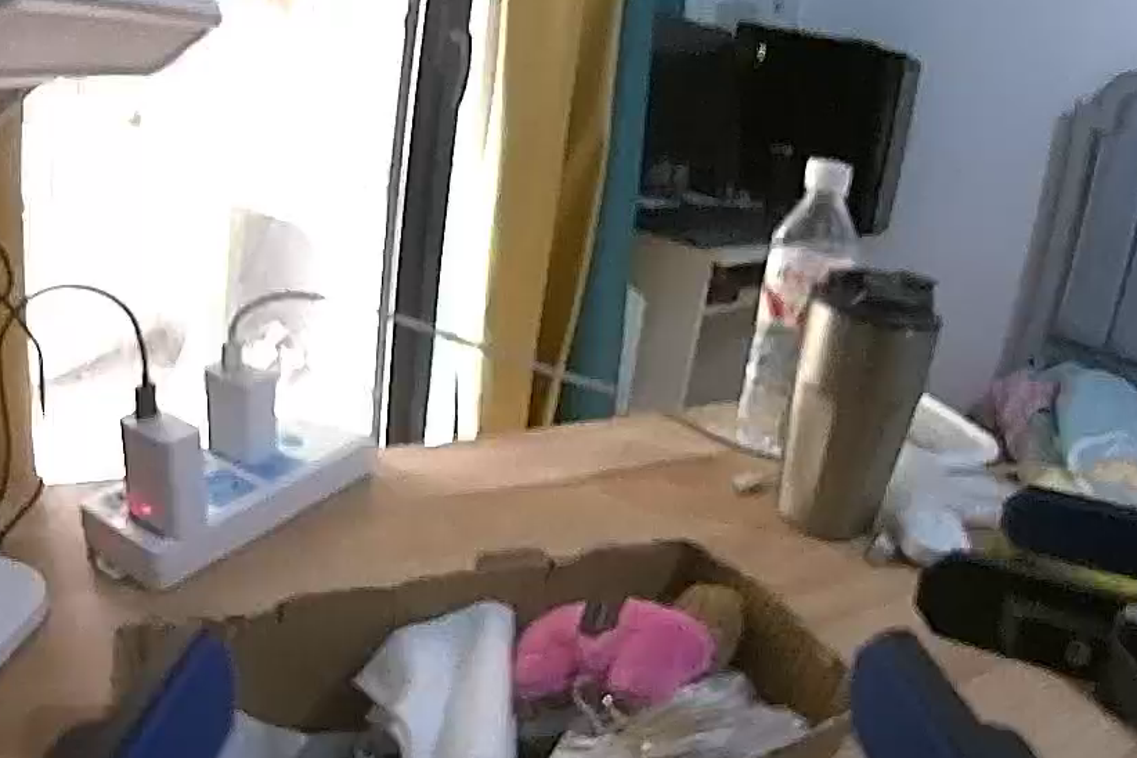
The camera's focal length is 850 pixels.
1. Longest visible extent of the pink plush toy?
3.0 inches.
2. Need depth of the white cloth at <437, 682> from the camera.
11.7 inches.
